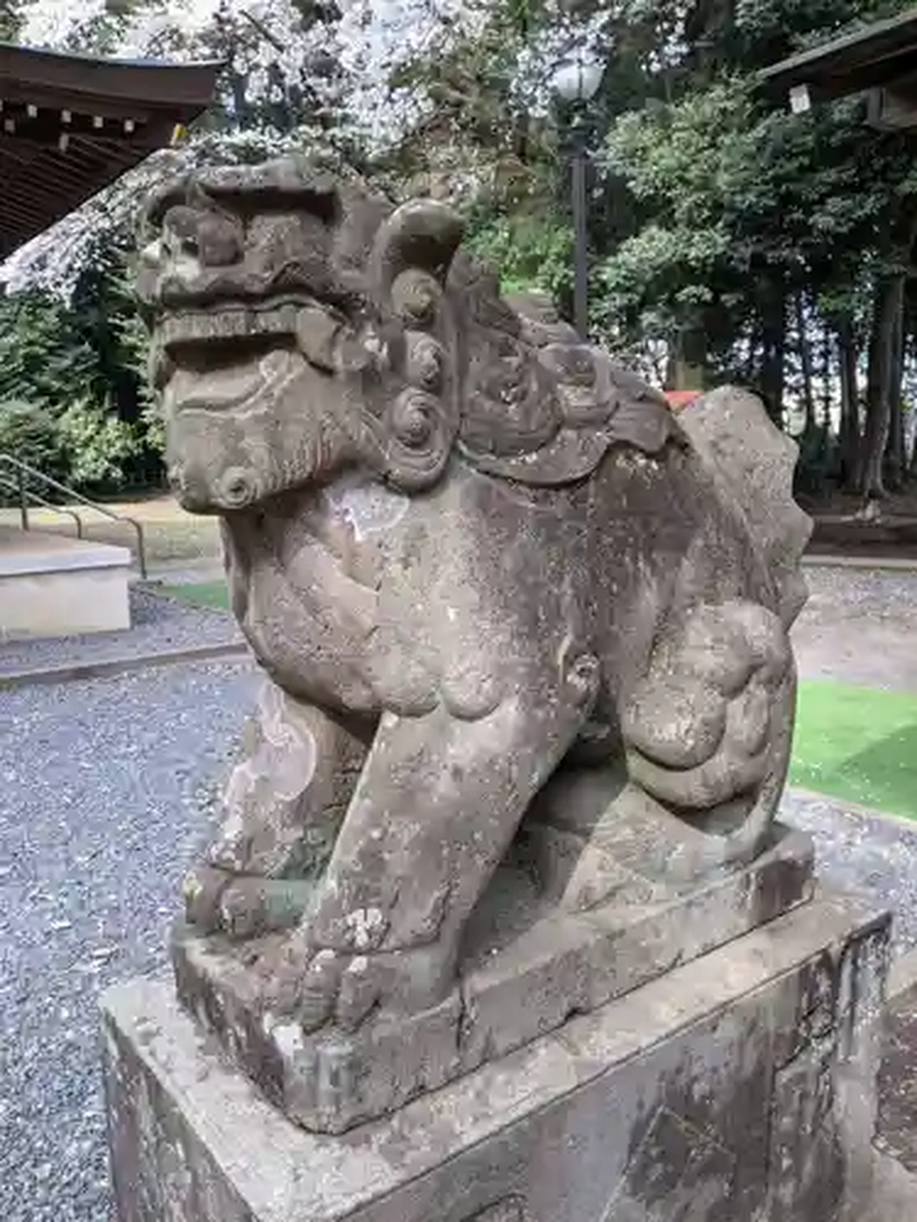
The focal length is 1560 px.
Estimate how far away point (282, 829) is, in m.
1.502
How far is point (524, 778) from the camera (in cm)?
137.3
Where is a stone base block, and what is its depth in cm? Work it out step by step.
Position in the image: (487, 991)
Opposite edges: (238, 1059), (810, 888)
Size in pixels = sqrt((810 - 238)**2 + (1059 - 888)**2) = 597 px
True size ~ 54.5 cm
Depth = focal length * true size / size in pixels = 1560 * 54.5 / 597 = 142.4 cm
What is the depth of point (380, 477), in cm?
134.7
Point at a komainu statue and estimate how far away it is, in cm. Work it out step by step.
Position in the image: (448, 624)
Opposite edges: (390, 206), (492, 1042)
Size in pixels = sqrt((492 - 390)**2 + (1042 - 206)**2) = 842 px
True size ~ 74.4 cm
Depth = focal length * true size / size in pixels = 1560 * 74.4 / 842 = 137.8 cm
